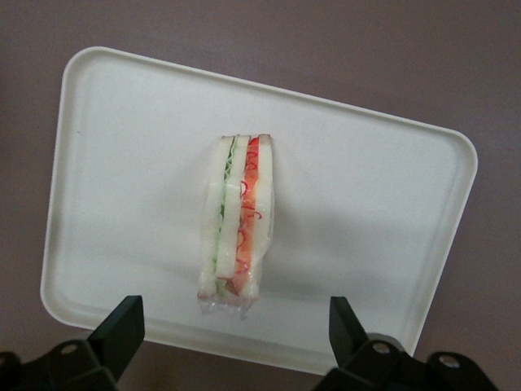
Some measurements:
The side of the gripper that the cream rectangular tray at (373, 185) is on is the right.
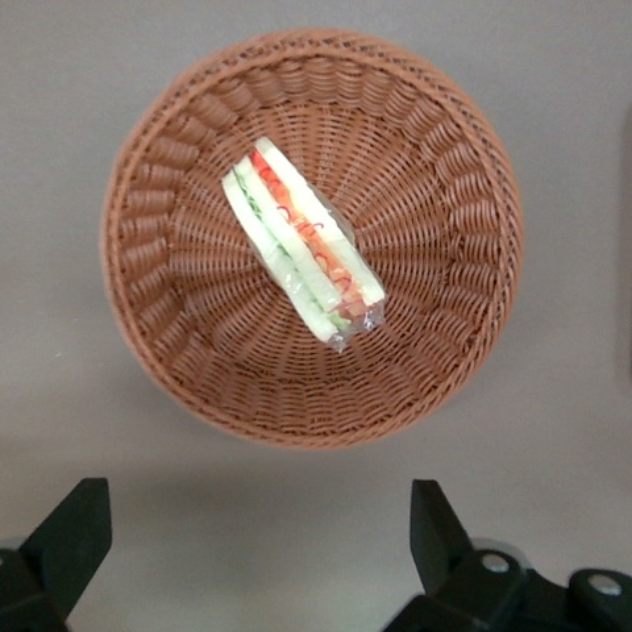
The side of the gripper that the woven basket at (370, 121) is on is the right.
